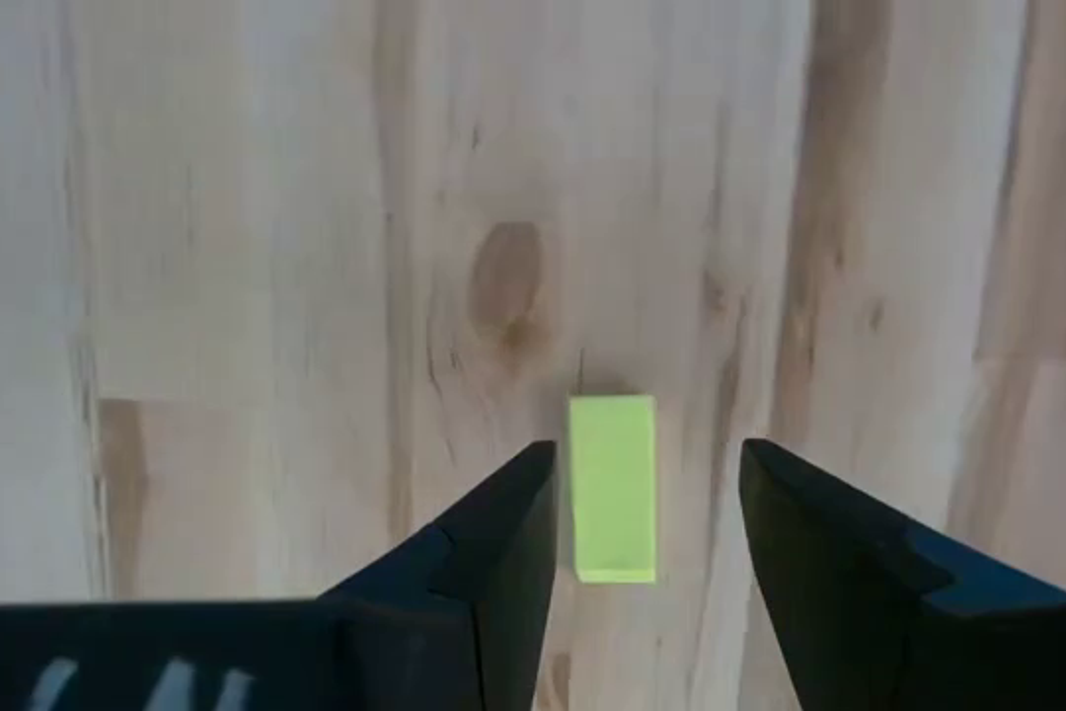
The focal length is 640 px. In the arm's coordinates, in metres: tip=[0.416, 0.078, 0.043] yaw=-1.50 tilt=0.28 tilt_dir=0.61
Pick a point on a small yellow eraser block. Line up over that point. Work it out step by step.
Small yellow eraser block: at (609, 417)
Going straight down, the gripper lands at: (667, 417)
Offset right in the image ≈ -0.013 m
Offset up in the image ≈ 0.000 m
Image right, in the arm's axes = (cos(yaw), sin(yaw)) = (cos(-1.50), sin(-1.50)) = (0.071, -0.997)
Image up, in the arm's axes = (-sin(yaw), cos(yaw)) = (0.997, 0.071)
Move = offset right · image right + offset up · image up = -0.013 · (0.071, -0.997) + 0.000 · (0.997, 0.071) = (-0.001, 0.013) m
Target = tip + move = (0.416, 0.078) + (-0.001, 0.013) = (0.415, 0.091) m
Distance to move = √((-0.001)² + 0.013²) = 0.013 m
Lined up before the move (within 0.02 m)? 0.013 < 0.02, so yes
